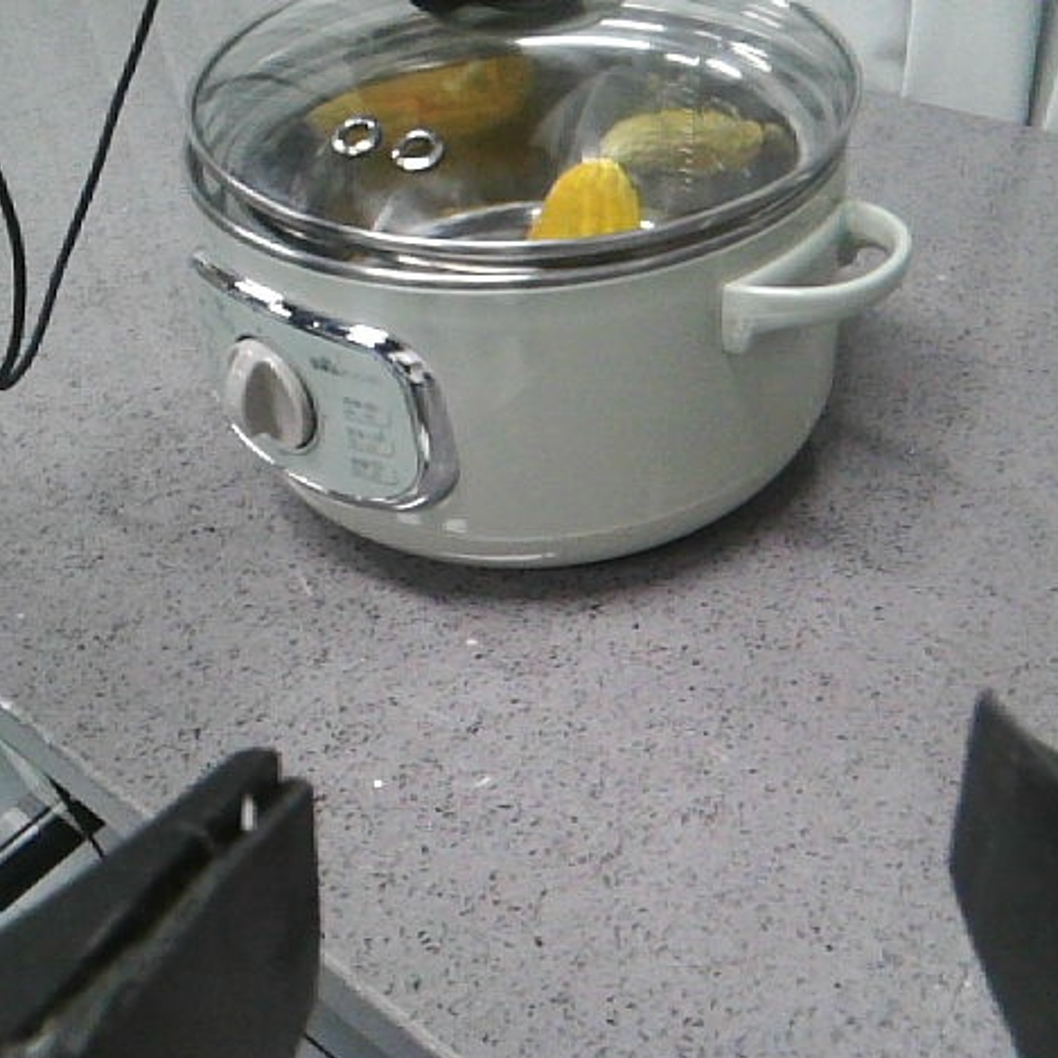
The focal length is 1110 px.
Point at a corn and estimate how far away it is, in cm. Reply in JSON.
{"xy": [592, 201], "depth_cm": 45.6}
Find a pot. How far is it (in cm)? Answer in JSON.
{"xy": [526, 294], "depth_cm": 32.2}
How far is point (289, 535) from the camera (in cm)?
44.2
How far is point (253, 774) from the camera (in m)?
0.10
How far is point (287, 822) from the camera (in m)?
0.11
